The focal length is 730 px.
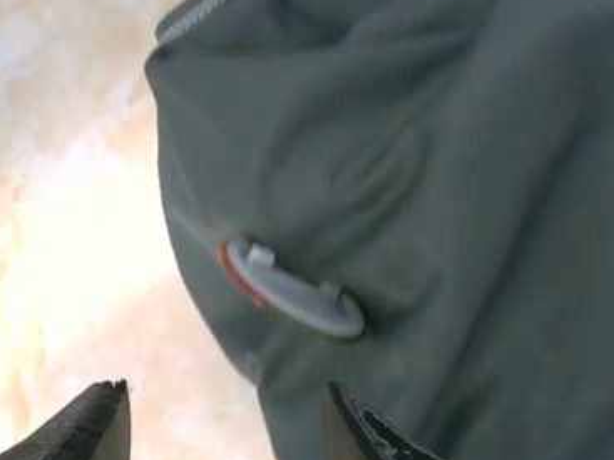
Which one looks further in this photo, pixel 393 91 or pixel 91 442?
pixel 393 91

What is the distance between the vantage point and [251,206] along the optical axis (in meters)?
0.182

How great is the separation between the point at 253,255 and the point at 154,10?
0.161 meters

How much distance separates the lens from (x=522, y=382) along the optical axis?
185 millimetres

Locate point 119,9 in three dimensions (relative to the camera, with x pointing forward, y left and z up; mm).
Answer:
(307, 79, 92)

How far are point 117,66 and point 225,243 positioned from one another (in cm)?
14.6

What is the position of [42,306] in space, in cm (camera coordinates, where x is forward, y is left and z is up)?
(29.2, 11.1, -3.2)

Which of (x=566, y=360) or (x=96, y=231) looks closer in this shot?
(x=566, y=360)

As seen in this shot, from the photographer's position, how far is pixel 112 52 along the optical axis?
0.303 meters

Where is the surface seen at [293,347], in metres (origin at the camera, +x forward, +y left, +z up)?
(0.215, 0.004, -0.035)

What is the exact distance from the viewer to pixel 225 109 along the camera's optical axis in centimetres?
18.3

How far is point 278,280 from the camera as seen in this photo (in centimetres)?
17.8

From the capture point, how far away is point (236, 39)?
237mm

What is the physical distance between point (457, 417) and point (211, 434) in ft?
0.346

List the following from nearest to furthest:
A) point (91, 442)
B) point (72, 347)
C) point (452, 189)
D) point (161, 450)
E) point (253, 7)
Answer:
point (91, 442) < point (452, 189) < point (253, 7) < point (161, 450) < point (72, 347)

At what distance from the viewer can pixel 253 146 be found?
17.8 cm

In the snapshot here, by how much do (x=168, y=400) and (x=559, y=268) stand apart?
153 millimetres

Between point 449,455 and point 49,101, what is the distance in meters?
0.225

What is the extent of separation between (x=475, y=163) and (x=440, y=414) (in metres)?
0.066

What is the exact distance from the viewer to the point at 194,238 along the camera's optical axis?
0.721ft

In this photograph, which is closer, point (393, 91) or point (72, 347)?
point (393, 91)

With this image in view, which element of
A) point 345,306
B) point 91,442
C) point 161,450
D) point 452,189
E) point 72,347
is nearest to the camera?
point 91,442

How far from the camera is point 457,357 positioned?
0.171m
